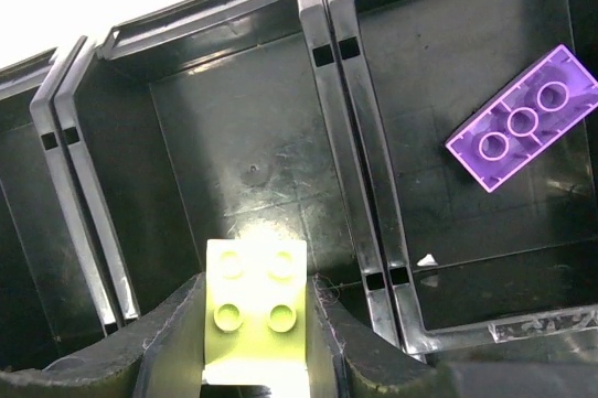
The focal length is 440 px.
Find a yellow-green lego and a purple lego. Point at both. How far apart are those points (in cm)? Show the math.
Yellow-green lego: at (255, 313), depth ≈ 13.9 cm
Purple lego: at (554, 93), depth ≈ 19.4 cm
Offset across the image ≈ 16.0 cm
Depth offset = 19.4 - 13.9 = 5.5 cm
Total distance = √(offset across the image² + depth offset²) = √(16.0² + 5.5²) = 16.9 cm
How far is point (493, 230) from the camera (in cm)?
23.2
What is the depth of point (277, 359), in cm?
13.7
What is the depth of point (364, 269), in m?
0.172
